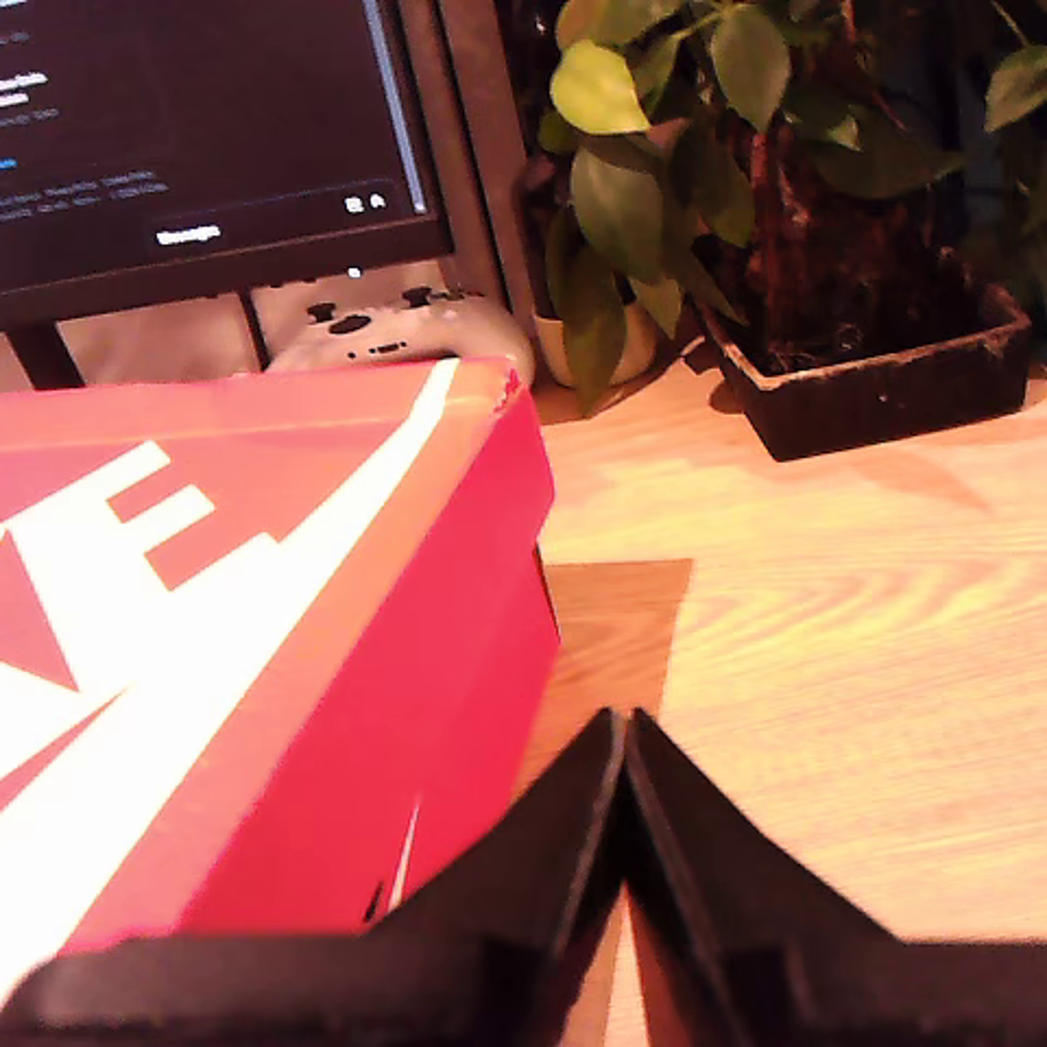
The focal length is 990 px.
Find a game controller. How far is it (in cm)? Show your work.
Location: (430, 326)
Edges: (308, 327), (526, 338)
Span in the image = √((526 - 308)² + (338 - 327)²) = 218 px
Real span ≈ 13.0 cm
Depth = focal length × real span / span in the image = 990 × 13.0 / 218 = 59.0 cm
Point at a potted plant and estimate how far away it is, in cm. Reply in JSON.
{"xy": [747, 169], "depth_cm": 43.0}
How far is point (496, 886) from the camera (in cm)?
8.6
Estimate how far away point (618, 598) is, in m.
0.38
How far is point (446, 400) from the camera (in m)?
0.29
